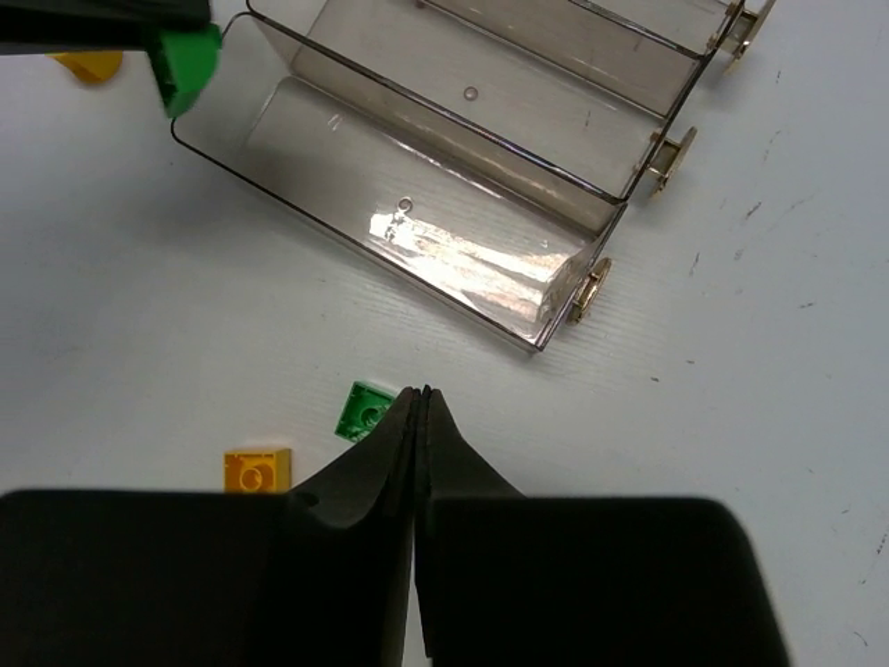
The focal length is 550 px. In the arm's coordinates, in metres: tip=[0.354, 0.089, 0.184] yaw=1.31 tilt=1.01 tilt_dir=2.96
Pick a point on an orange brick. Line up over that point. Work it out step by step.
Orange brick: at (257, 470)
Where the gripper would land: (468, 403)
Error right in the image ≈ -0.117 m
Error up in the image ≈ -0.038 m
Image right, in the arm's axes = (cos(yaw), sin(yaw)) = (cos(1.31), sin(1.31)) = (0.258, 0.966)
Image up, in the arm's axes = (-sin(yaw), cos(yaw)) = (-0.966, 0.258)
Move = error right · image right + error up · image up = -0.117 · (0.258, 0.966) + (-0.038) · (-0.966, 0.258) = (0.007, -0.123) m
New position = tip + move = (0.354, 0.089) + (0.007, -0.123) = (0.361, -0.034) m
Distance to move = √(0.007² + (-0.123)²) = 0.123 m
Lined up before the move (within 0.02 m)? 0.123 ≥ 0.02, so no
